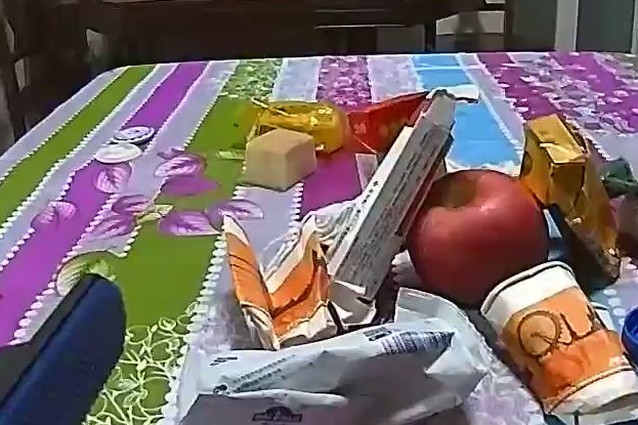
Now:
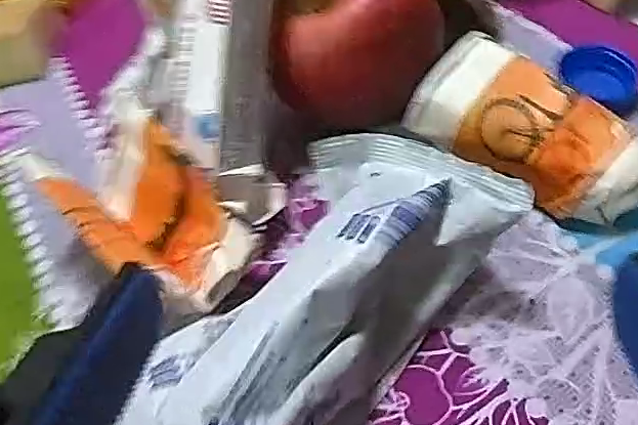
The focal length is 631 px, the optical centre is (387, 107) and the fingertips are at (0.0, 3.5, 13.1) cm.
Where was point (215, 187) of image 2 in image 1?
[328, 289]
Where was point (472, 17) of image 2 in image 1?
[582, 255]
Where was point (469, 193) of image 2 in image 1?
[460, 348]
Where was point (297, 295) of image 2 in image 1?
[315, 350]
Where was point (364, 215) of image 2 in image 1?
[387, 330]
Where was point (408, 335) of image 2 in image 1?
out of view
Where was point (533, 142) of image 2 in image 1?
[550, 348]
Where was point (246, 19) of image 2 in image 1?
[393, 193]
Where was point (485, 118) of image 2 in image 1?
[527, 320]
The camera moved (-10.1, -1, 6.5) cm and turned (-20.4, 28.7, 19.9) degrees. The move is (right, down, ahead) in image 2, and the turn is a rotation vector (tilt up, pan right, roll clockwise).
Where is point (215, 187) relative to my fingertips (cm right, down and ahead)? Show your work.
Same point in image 1: (328, 289)
Lens distortion: small
Corrected for the turn = (328, 289) rotated by (20.4, -28.7, -19.9) degrees = (16, 141)
Disparity in x = 16 − 215 = -199 px
Pixels from centre = 16 − 387 = -371 px
Depth = (focal length × move right − pixels from centre × move ahead) ÷ disparity = (631 × (-10.1) − (-371) × 6.5) ÷ (-199) = (-6373.1 − (-2411.5)) ÷ (-199) = -3961.6 ÷ (-199) = 19.9 cm
Right of the camera ≈ -5.6 cm
Down from the camera ≈ 2.6 cm
Offset = (right, down, depth) − fingertips = (-5.6, 2.6, 19.9) − (0.0, 3.5, 13.1) = (-5.6, -0.9, 6.8) cm
Would closing now pinch that exact spot? no
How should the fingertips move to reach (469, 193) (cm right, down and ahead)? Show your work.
Same point in image 1: (460, 348)
Lens distortion: large, but it mostly cancels out here
Corrected for the turn = (460, 348) rotated by (20.4, -28.7, -19.9) degrees = (180, 135)
Disparity in x = 180 − 469 = -289 px
Pixels from centre = 180 − 387 = -207 px
Depth = (focal length × move right − pixels from centre × move ahead) ÷ disparity = (631 × (-10.1) − (-207) × 6.5) ÷ (-289) = (-6373.1 − (-1345.5)) ÷ (-289) = -5027.6 ÷ (-289) = 17.4 cm
Right of the camera = (x − centre x) × depth ÷ focal length = (469 − 387) × 17.4 ÷ 631 = 2.3 cm
Down from the camera = (y − centre y) × depth ÷ focal length = (193 − 107) × 17.4 ÷ 631 = 2.4 cm
Offset = (right, down, depth) − fingertips = (2.3, 2.4, 17.4) − (0.0, 3.5, 13.1) = (2.3, -1.1, 4.3) cm
Would closing now pinch that exact spot? no
